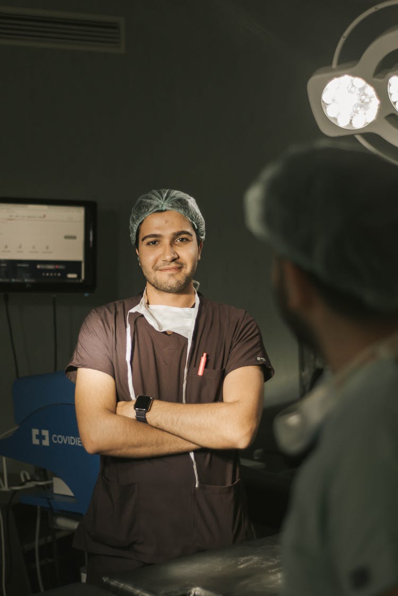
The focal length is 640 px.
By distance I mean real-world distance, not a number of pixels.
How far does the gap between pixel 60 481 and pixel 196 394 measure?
0.77 metres

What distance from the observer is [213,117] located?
3.07 meters

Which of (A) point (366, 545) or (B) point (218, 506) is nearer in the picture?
(A) point (366, 545)

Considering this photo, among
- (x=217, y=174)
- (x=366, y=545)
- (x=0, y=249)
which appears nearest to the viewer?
(x=366, y=545)

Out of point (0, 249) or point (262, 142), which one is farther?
point (262, 142)

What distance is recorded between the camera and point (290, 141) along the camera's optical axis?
318 centimetres

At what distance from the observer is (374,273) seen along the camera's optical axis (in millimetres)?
645

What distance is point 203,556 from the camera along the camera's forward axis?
1.27m

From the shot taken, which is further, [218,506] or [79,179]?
[79,179]

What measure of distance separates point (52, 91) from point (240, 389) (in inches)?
71.4

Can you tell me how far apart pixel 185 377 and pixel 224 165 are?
1595 millimetres

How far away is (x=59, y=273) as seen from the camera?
267 centimetres

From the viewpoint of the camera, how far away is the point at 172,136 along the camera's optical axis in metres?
3.01

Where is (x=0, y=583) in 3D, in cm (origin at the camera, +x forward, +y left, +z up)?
(256, 80, -115)

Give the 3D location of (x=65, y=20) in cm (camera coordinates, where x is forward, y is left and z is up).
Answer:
(282, 59, 123)

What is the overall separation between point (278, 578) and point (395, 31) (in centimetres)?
126

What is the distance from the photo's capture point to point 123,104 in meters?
2.93

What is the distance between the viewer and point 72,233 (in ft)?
8.75

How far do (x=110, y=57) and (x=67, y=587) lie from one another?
2.39 meters

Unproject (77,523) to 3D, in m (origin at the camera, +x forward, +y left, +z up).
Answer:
(2.08, 0.40, -0.74)

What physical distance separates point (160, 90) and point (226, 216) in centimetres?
67

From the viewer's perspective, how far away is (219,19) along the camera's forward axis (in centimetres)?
307

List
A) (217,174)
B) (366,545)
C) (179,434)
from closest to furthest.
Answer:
(366,545) → (179,434) → (217,174)
